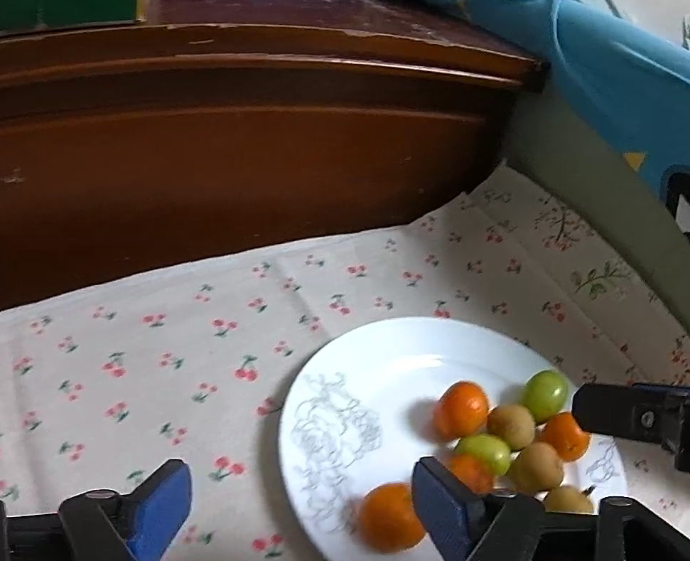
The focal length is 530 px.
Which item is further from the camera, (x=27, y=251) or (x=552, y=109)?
(x=552, y=109)

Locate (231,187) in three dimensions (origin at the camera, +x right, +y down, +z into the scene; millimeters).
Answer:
(-82, -69, 378)

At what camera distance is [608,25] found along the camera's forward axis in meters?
0.34

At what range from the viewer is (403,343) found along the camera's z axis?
1.084 ft

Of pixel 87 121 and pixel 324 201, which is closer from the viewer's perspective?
pixel 87 121

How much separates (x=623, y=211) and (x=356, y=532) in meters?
0.28

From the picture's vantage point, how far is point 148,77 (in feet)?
0.99

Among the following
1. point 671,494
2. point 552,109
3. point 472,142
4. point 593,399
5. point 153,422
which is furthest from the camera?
point 472,142

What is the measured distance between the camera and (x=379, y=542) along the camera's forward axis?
21.5 cm

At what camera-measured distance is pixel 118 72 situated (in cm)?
27.9

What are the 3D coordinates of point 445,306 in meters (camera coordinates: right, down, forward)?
(0.074, 0.018, 0.386)

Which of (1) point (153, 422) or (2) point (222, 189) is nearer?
(1) point (153, 422)

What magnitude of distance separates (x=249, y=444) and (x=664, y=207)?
300mm

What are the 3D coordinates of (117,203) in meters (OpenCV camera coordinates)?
(-0.158, -0.057, 0.348)

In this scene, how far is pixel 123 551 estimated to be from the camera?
2.81 inches

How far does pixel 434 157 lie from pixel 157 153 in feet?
0.72

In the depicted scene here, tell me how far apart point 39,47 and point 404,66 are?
0.23 metres

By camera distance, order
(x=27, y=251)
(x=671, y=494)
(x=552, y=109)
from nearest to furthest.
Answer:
(x=671, y=494), (x=27, y=251), (x=552, y=109)

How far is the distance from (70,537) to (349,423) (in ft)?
0.71

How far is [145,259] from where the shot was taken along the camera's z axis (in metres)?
0.39

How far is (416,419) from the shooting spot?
0.963ft

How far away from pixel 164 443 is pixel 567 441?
0.22 meters

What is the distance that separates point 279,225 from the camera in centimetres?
41.7
